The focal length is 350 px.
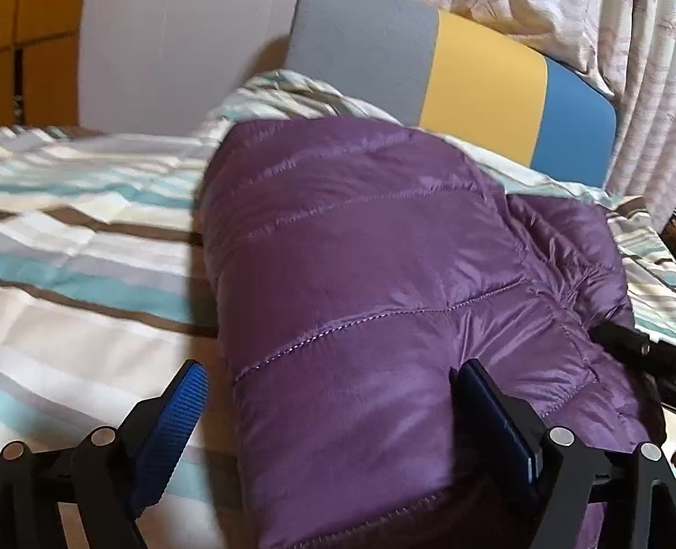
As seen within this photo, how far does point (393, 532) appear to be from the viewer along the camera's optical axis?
0.238 feet

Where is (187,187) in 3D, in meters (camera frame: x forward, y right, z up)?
(0.286, -0.133, 0.077)

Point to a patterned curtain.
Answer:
[590,3]

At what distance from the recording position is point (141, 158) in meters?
0.313

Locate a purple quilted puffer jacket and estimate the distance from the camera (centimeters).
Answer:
[379,302], 11.3 centimeters

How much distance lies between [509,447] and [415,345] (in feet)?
0.143

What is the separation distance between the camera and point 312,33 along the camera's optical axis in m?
0.757

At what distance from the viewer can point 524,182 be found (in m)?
0.883

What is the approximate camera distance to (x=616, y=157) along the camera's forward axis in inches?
37.62

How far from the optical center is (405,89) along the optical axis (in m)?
0.819

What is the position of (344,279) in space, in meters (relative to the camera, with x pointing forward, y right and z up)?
(0.116, 0.002, -0.002)

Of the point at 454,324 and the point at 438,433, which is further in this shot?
the point at 454,324

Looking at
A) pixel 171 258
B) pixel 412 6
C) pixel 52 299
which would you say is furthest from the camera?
pixel 412 6

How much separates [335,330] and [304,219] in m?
0.052

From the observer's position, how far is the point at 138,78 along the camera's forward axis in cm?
106.0

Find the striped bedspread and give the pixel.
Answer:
(17,244)

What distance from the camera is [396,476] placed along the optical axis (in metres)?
0.081

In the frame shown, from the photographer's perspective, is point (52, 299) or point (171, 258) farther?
point (171, 258)

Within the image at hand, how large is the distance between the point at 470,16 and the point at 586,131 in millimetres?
524

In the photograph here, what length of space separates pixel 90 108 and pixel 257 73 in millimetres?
769

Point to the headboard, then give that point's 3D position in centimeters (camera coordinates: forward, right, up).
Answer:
[454,78], at (80.9, 31.3, 52.5)
